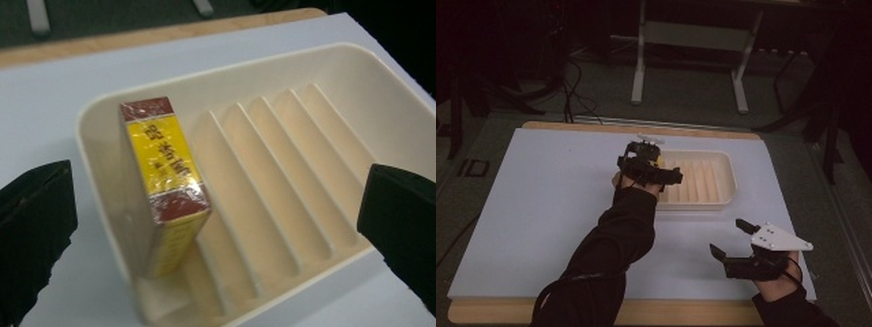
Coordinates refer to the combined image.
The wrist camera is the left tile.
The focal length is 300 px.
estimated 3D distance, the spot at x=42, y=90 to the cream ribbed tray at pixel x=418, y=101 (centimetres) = 31.9
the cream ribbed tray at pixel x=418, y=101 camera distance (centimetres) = 22.9
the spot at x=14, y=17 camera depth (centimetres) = 117.8
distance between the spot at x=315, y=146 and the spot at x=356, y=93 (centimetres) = 7.1
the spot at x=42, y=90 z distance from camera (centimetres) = 27.1
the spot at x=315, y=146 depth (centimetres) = 23.6
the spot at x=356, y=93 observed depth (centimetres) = 26.6
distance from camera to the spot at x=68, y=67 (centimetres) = 29.1
